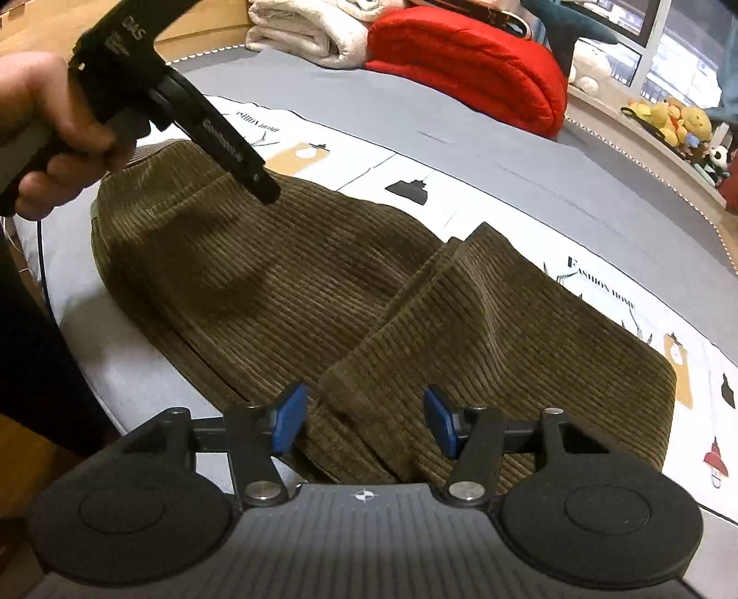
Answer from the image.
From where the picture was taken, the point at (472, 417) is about 9 centimeters away.
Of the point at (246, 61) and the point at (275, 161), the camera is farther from the point at (246, 61).
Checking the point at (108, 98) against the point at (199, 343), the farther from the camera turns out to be the point at (199, 343).
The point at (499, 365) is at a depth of 23 centimeters.
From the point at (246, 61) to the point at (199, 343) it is 107 centimeters.
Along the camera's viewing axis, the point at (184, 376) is 23 centimeters out.
